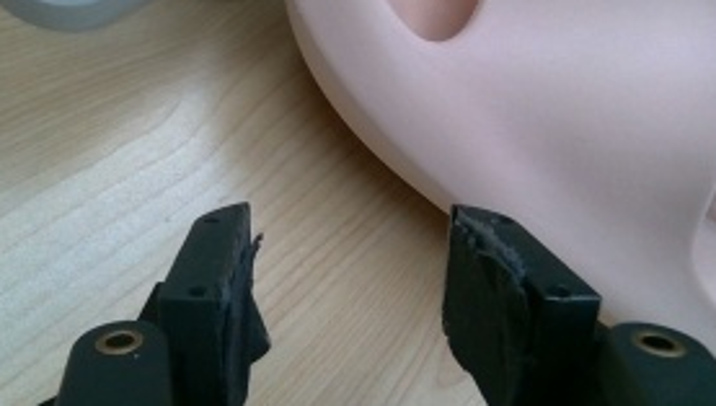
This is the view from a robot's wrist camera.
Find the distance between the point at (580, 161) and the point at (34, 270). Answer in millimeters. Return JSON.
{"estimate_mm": 160}

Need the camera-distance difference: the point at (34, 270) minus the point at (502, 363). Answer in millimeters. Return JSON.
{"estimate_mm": 55}

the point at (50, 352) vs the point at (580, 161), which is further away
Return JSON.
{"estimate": "point at (580, 161)"}

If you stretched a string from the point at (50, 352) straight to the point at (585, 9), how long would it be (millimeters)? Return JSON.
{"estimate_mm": 180}

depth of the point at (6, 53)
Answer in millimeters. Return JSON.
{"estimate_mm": 162}

